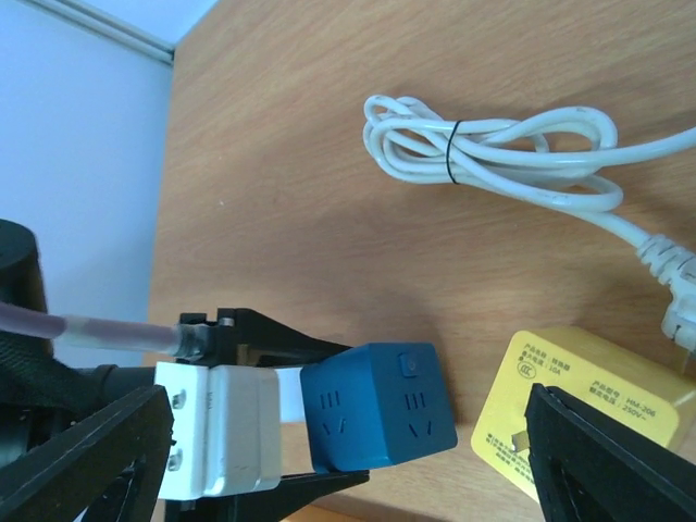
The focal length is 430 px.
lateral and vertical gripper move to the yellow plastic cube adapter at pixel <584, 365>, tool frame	86mm right and 31mm down
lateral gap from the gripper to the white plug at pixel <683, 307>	128mm right
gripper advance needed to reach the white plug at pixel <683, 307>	68mm
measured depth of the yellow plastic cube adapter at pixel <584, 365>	155mm
